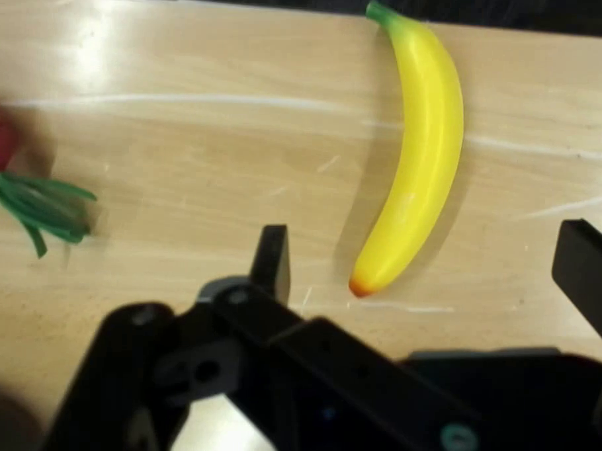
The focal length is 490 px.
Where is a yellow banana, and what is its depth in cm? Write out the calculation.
Location: (432, 139)
Opposite edges: (402, 271), (418, 22)
Apparent size = √((418 - 402)² + (271 - 22)²) = 250 px
Real size ≈ 15.4 cm
Distance from the camera = focal length × real size / apparent size = 490 × 15.4 / 250 = 30.2 cm
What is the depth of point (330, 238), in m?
0.344
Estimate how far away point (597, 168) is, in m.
0.319
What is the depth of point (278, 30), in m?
0.327
